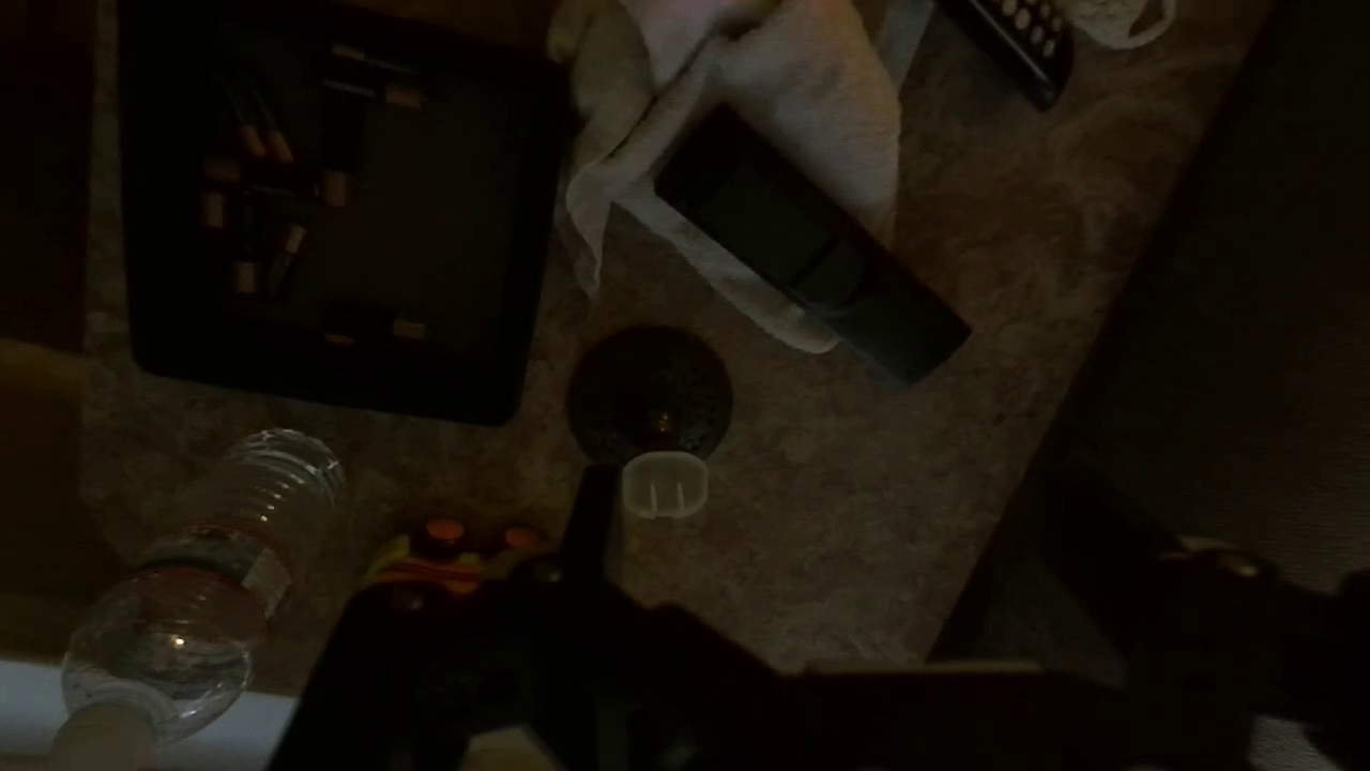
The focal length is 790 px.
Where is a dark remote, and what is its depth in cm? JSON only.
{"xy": [812, 247], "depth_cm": 37.9}
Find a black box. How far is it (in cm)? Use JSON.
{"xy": [539, 247], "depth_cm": 36.3}
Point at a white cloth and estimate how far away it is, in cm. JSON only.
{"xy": [812, 74], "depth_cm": 31.9}
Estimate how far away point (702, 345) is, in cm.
43.6
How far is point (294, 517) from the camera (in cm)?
37.5
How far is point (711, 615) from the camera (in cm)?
51.4
